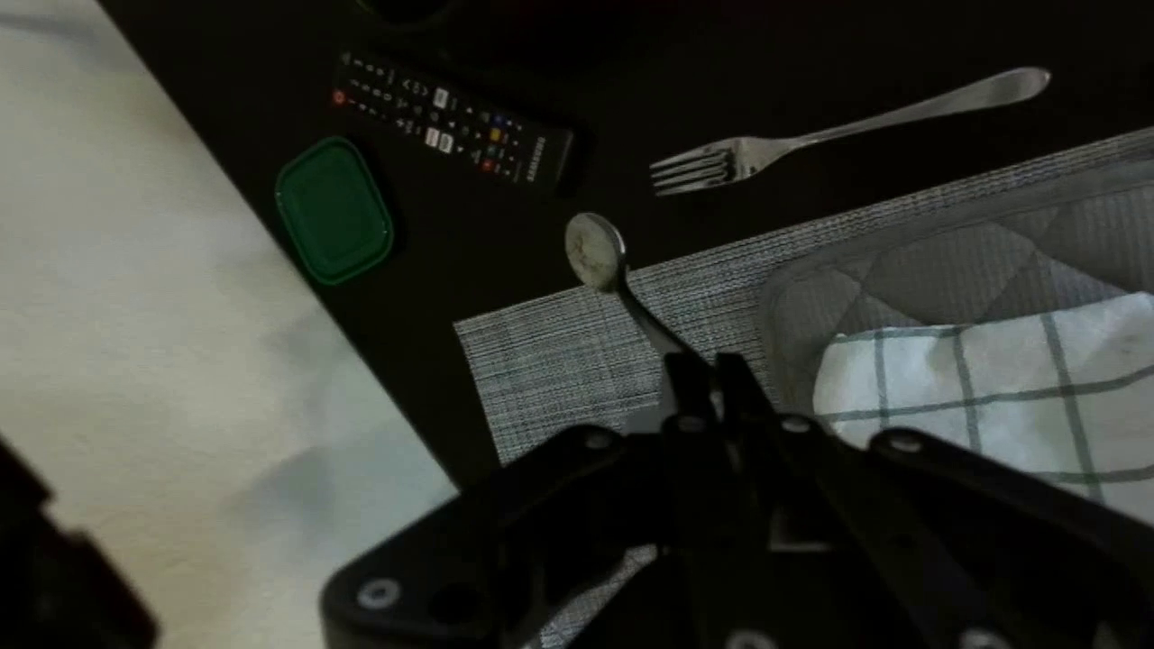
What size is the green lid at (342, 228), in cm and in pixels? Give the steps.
Real size ≈ 9.6 cm
Edges: (304, 152), (364, 272)
Apparent size = √((364 − 304)² + (272 − 152)²) = 134 px
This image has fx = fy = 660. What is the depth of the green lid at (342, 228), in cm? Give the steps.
Depth = focal length × real size ÷ apparent size = 660 × 9.6 ÷ 134 = 47.3 cm
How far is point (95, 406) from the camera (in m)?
0.353
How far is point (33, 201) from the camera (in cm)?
39.3
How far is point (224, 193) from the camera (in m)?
0.508
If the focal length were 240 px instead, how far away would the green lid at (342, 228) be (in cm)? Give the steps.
Depth = focal length × real size ÷ apparent size = 240 × 9.6 ÷ 134 = 17.2 cm
